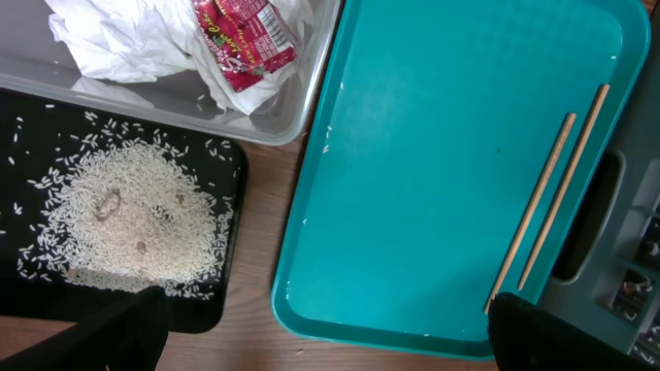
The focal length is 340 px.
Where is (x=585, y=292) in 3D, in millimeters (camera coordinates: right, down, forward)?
(273, 113, 356)

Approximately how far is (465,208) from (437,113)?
10.7 centimetres

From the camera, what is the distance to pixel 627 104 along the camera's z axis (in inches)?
13.72

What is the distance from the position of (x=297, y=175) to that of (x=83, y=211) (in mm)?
198

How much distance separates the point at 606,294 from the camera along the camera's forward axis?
0.337 m

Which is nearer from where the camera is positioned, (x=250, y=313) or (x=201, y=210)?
(x=201, y=210)

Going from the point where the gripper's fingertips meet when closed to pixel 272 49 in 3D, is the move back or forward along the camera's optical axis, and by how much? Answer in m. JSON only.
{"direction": "forward", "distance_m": 0.168}

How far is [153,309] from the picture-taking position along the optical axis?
0.284 ft

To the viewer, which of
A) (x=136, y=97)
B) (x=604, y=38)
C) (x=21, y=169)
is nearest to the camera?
(x=136, y=97)

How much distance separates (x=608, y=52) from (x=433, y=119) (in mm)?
197

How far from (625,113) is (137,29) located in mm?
469

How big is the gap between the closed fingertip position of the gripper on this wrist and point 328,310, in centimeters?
28.9

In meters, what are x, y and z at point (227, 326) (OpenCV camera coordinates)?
(-0.111, 0.149, 0.356)

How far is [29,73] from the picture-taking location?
0.255 meters

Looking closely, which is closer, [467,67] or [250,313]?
[467,67]

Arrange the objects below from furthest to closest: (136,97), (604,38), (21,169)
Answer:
(604,38), (21,169), (136,97)

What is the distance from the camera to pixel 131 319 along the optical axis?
0.077 m

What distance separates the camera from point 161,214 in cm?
31.2

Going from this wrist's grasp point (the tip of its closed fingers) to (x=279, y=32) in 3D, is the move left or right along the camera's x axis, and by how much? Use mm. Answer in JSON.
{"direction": "left", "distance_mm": 39}

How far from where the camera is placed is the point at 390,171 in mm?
337

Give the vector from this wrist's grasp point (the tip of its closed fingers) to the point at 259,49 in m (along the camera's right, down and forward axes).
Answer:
(-0.055, -0.142, 0.167)

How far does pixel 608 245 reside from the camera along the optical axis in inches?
13.47

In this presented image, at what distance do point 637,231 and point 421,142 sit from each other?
0.742ft

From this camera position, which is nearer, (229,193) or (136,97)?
(136,97)

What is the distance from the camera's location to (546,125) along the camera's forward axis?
349mm

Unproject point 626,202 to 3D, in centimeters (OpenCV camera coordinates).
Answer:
(29.7, 1.5, 33.3)

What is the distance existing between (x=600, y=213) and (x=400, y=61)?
0.271m
